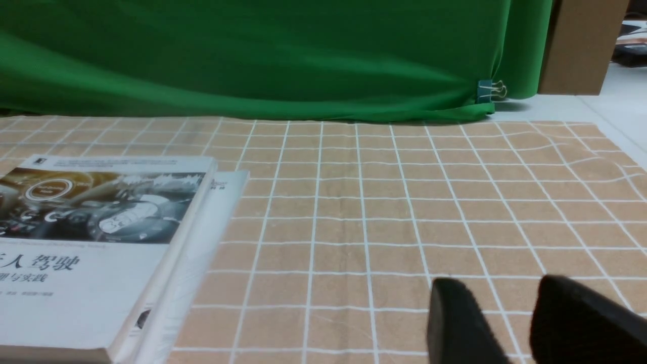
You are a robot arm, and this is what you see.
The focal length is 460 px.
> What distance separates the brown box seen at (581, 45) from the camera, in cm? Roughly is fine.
about 65 centimetres
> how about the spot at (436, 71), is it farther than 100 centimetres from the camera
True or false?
false
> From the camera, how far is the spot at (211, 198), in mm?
about 463 millimetres
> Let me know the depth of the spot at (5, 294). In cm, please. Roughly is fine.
about 32 centimetres
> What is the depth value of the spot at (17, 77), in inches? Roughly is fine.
about 24 inches
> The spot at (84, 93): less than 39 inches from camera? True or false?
true
